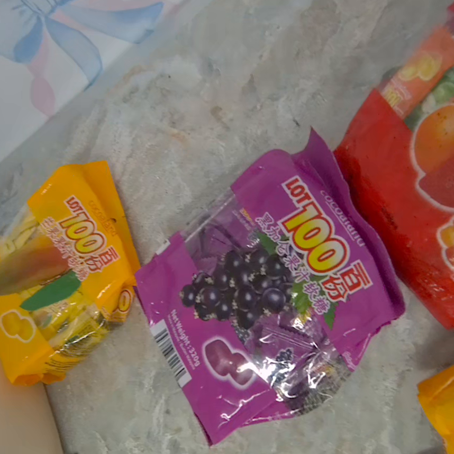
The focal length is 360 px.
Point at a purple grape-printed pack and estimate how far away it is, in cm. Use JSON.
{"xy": [271, 295], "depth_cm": 23.7}
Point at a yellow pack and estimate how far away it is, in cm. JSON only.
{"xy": [52, 280], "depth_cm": 32.5}
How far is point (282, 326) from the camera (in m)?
0.234
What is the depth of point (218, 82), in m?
0.342
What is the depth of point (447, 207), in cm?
19.8
